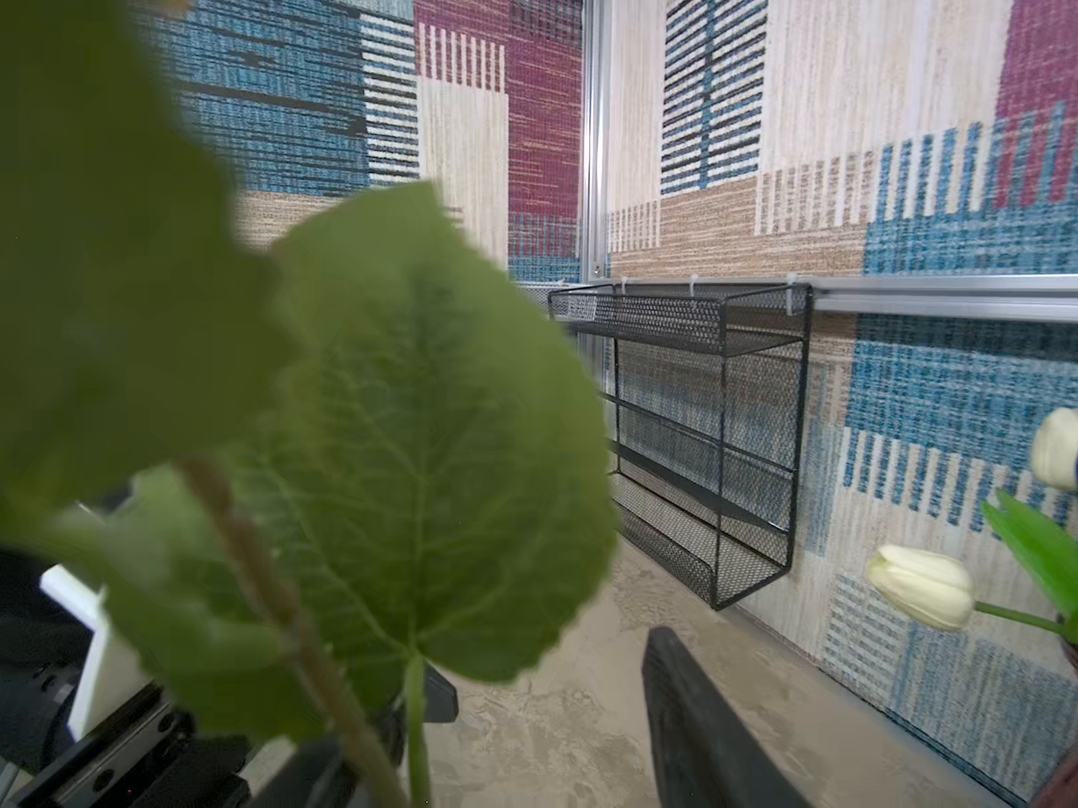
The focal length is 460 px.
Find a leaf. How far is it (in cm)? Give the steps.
Position in the image: (1051, 557)
Edges: (1020, 563), (1062, 530)
Size in pixels = √((1062 - 1020)² + (563 - 530)²) = 53 px
Physical size ≈ 3.0 cm
Depth = focal length × physical size / size in pixels = 460 × 3.0 / 53 = 26.0 cm
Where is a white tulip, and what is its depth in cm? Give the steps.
Position in the image: (925, 582)
Edges: (908, 614), (935, 554)
Size in pixels = √((935 - 908)² + (614 - 554)²) = 66 px
Physical size ≈ 3.3 cm
Depth = focal length × physical size / size in pixels = 460 × 3.3 / 66 = 23.0 cm
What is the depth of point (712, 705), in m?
0.072
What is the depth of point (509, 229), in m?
0.736
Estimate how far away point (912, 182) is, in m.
0.398
